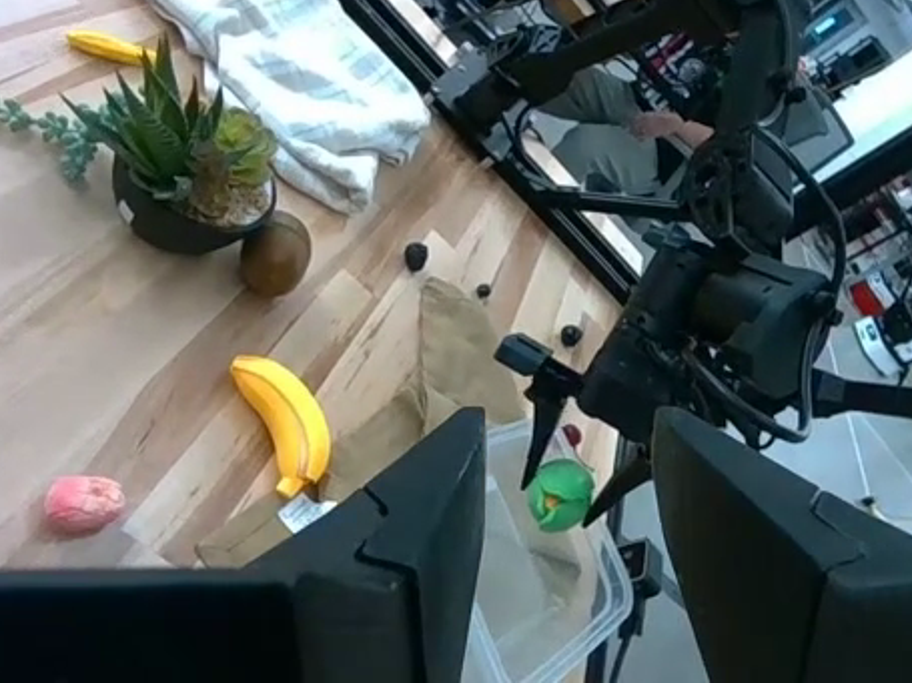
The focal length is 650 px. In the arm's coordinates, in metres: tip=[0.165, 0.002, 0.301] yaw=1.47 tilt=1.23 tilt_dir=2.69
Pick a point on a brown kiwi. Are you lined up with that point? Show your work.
Brown kiwi: at (273, 249)
Where the gripper would land if lowered straight down: below the picture
Error right in the picture ≈ 0.012 m
Error up in the picture ≈ 0.293 m
Picture right, in the arm's axes = (cos(yaw), sin(yaw)) = (cos(1.47), sin(1.47)) = (0.101, 0.995)
Picture up, in the arm's axes = (-sin(yaw), cos(yaw)) = (-0.995, 0.101)
Move = error right · picture right + error up · picture up = 0.012 · (0.101, 0.995) + 0.293 · (-0.995, 0.101) = (-0.290, 0.042) m
Goal = tip + move = (0.165, 0.002) + (-0.290, 0.042) = (-0.125, 0.044) m
Length of the move = √((-0.290)² + 0.042²) = 0.293 m
Lined up (within 0.02 m)? 0.293 ≥ 0.02, so no
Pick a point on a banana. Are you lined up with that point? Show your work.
Banana: at (273, 391)
Where the gripper would land if lowered straight down: below the picture
Error right in the picture ≈ 0.049 m
Error up in the picture ≈ 0.196 m
Picture right, in the arm's axes = (cos(yaw), sin(yaw)) = (cos(1.47), sin(1.47)) = (0.101, 0.995)
Picture up, in the arm's axes = (-sin(yaw), cos(yaw)) = (-0.995, 0.101)
Move = error right · picture right + error up · picture up = 0.049 · (0.101, 0.995) + 0.196 · (-0.995, 0.101) = (-0.190, 0.069) m
Goal = tip + move = (0.165, 0.002) + (-0.190, 0.069) = (-0.025, 0.071) m
Length of the move = √((-0.190)² + 0.069²) = 0.202 m
Lined up (within 0.02 m)? 0.202 ≥ 0.02, so no
